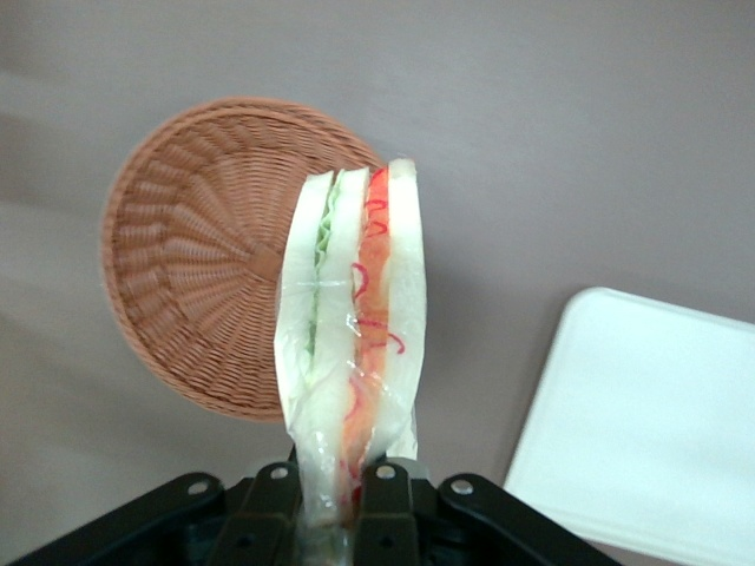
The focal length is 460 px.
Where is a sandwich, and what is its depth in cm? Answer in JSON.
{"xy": [352, 342], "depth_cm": 13.9}
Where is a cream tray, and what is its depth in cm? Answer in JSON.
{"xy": [643, 430], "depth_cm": 47.0}
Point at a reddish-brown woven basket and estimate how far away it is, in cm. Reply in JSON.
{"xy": [195, 301], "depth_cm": 46.5}
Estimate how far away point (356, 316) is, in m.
0.144
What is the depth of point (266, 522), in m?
0.091
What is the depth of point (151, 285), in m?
0.450
